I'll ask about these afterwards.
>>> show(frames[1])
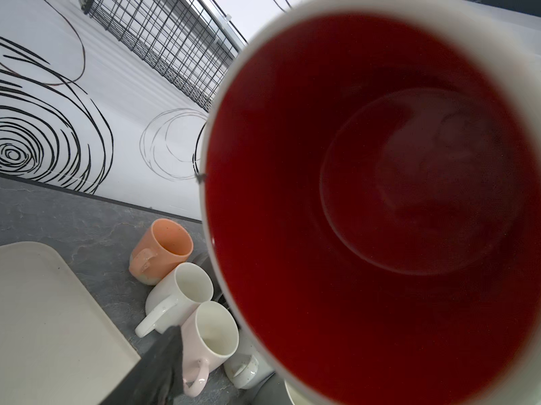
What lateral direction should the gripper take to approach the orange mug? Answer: Left
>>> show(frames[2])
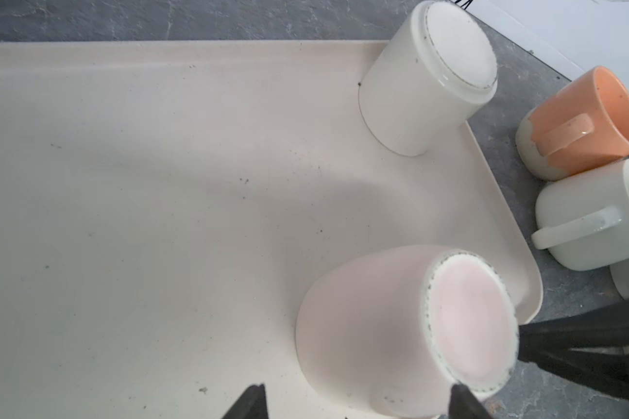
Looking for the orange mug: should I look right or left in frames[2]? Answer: Right
